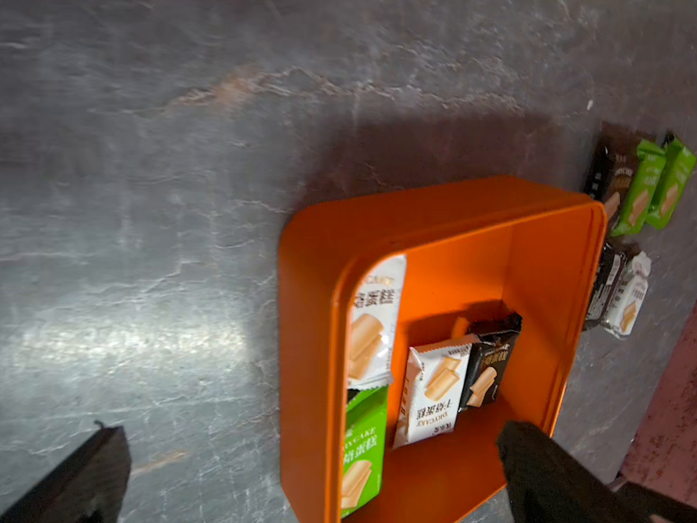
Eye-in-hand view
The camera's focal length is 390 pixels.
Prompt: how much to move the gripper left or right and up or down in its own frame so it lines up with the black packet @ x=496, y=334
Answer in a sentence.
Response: To center the black packet @ x=496, y=334 on the tool axis, the gripper moves 0.127 meters right and 0.103 meters down.

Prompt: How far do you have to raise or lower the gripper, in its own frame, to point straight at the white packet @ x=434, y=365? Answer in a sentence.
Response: For the arm to point straight at the white packet @ x=434, y=365, its up/down shift in the gripper frame is 0.104 meters down.

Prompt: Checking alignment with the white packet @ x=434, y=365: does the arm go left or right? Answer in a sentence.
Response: The lateral correction needed for the white packet @ x=434, y=365 is to the right.

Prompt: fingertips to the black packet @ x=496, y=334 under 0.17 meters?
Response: no

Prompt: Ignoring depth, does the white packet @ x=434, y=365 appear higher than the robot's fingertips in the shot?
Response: Yes.

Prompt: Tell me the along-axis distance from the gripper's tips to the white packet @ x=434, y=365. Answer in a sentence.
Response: Along the gripper's pointing direction, the white packet @ x=434, y=365 lies ahead of the fingertips by 0.125 meters.

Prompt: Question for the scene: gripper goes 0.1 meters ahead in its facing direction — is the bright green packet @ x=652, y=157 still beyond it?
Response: yes

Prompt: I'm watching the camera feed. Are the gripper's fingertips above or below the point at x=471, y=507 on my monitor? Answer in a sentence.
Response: In the image, the gripper's fingertips are above the point at x=471, y=507.

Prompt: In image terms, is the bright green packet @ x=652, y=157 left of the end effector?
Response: no

